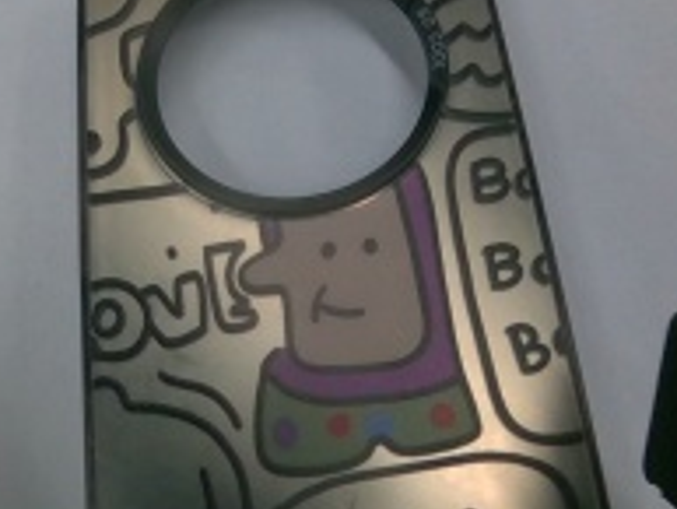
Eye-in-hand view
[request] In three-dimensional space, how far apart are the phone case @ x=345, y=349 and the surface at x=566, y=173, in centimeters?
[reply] About 5.4 centimeters.
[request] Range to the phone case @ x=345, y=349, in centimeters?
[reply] Around 12.0 centimeters.
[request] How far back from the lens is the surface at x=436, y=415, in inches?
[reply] About 4.6 inches from the camera.
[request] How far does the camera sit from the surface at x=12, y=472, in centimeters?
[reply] I'd estimate 12.4 centimeters.
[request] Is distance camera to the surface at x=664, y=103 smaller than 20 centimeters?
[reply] Yep.
